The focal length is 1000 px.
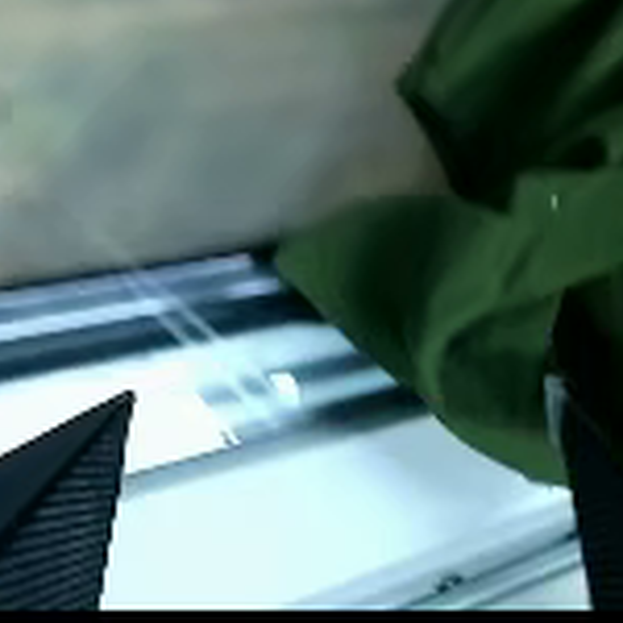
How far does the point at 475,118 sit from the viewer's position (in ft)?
1.035

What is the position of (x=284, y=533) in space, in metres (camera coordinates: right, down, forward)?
(-0.009, 0.076, 0.346)

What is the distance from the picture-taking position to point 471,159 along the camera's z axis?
325 mm

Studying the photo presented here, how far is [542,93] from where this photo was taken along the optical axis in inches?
12.11

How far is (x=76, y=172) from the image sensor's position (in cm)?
27.7

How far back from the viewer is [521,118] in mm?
314

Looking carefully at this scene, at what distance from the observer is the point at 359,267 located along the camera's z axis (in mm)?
319

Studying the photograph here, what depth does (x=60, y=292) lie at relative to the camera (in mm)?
284

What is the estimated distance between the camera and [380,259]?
318 millimetres

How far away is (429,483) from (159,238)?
0.147 meters

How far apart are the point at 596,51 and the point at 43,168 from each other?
0.536 ft

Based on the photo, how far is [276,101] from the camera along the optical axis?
0.990ft

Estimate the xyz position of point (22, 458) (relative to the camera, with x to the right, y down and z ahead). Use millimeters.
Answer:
(-29, 15, 101)

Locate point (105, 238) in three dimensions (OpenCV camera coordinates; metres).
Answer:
(-0.059, -0.021, 0.287)

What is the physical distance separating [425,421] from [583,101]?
0.425ft

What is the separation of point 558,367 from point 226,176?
0.137 meters

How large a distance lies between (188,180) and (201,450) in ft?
0.286

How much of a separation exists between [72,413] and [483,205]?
141mm

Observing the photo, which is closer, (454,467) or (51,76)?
(51,76)

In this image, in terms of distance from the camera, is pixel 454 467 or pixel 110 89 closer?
pixel 110 89
